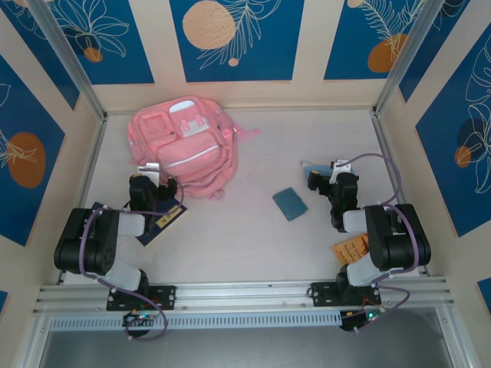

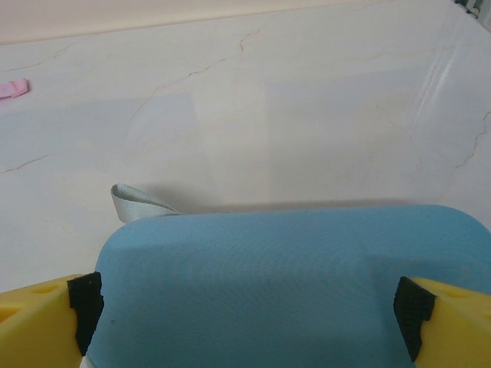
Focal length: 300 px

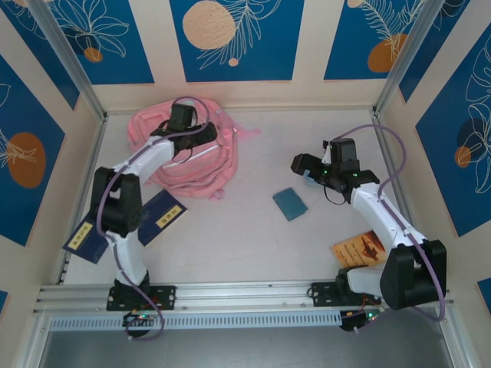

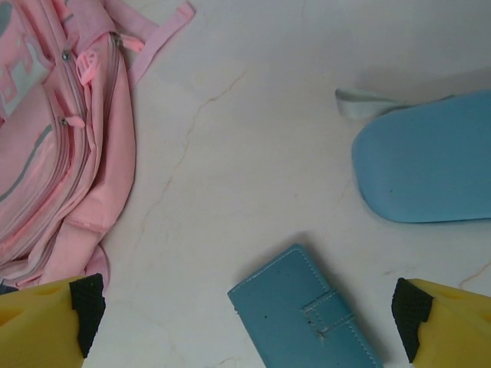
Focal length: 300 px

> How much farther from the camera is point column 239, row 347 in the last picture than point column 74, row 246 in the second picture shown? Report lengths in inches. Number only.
2.8
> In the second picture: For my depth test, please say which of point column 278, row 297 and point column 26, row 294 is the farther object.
point column 278, row 297
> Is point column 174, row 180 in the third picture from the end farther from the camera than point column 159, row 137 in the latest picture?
no
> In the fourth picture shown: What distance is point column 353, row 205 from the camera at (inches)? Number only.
8.8
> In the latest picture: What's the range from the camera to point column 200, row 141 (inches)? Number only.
12.1
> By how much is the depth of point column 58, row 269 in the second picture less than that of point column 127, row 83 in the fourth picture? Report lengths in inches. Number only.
7.6
